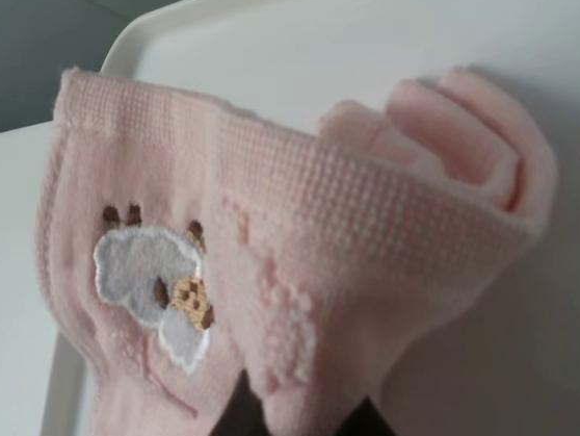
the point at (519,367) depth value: 0.16 metres.
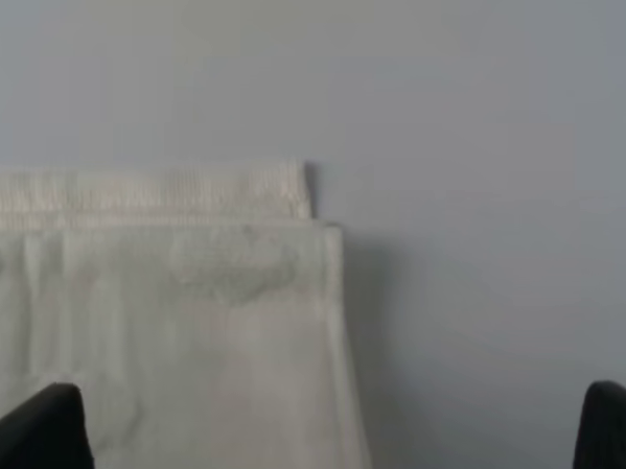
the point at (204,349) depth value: 0.20 metres.
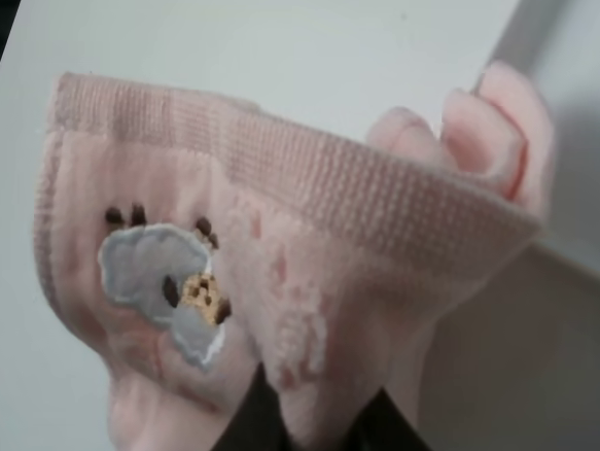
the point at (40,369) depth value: 0.36 metres.
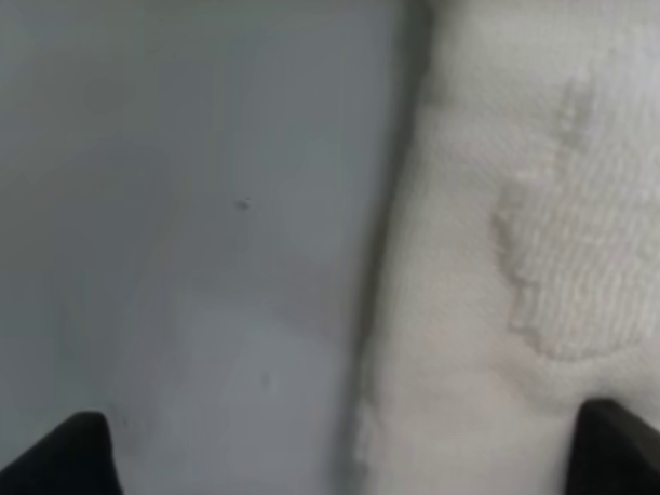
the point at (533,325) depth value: 0.11 metres.
